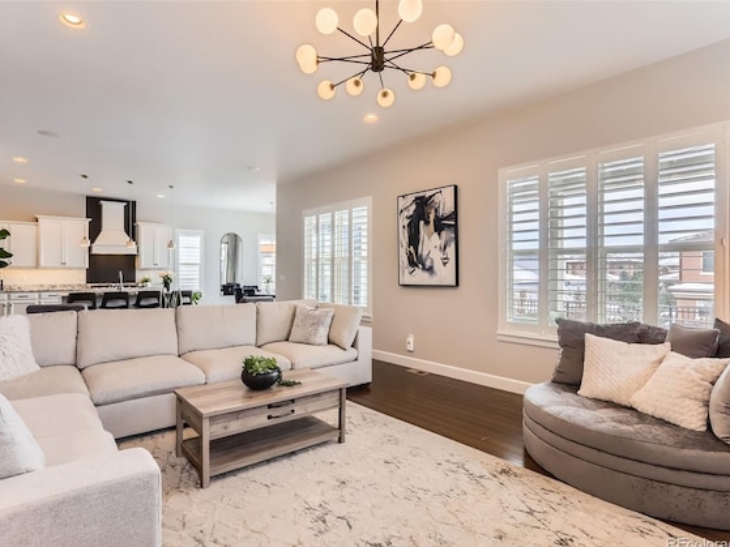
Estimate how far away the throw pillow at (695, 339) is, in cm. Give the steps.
Endpoints: (666, 338), (717, 345)
Actual size ≈ 31.8 cm
Apparent size = √((717 - 666)² + (345 - 338)²) = 51 px
Focal length ≈ 400 px
Distance from the camera = focal length · actual size / apparent size = 400 · 31.8 / 51 = 249.4 cm
